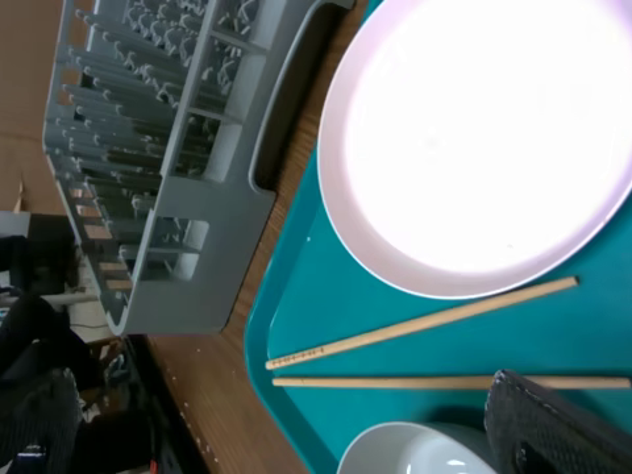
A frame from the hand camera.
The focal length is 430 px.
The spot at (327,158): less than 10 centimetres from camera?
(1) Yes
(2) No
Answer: 2
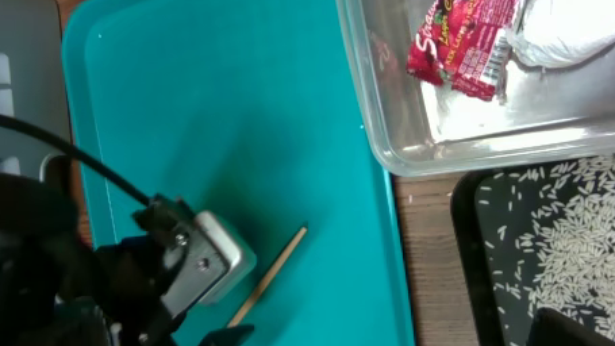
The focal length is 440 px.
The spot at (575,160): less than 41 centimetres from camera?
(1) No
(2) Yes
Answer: 2
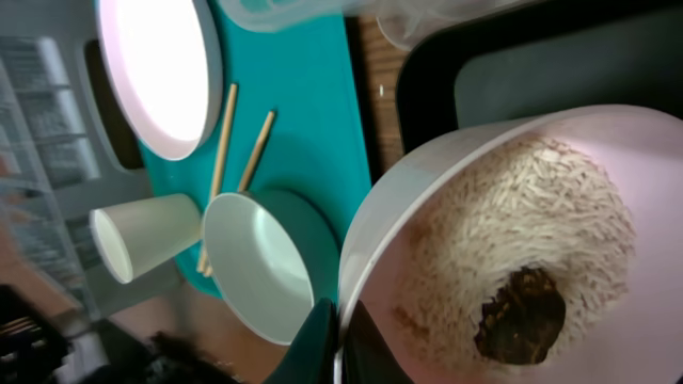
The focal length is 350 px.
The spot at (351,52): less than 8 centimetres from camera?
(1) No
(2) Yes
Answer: 1
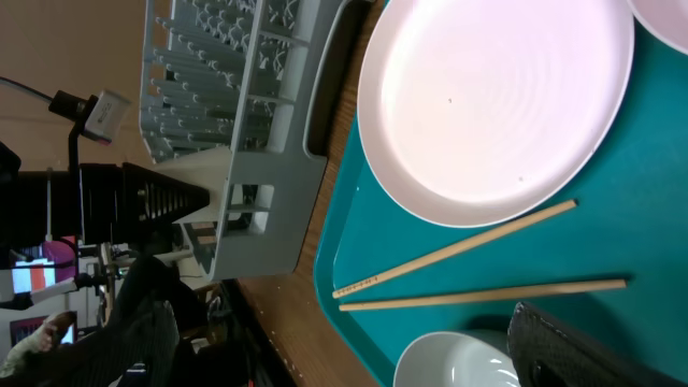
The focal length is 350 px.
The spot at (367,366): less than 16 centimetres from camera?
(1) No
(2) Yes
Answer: 1
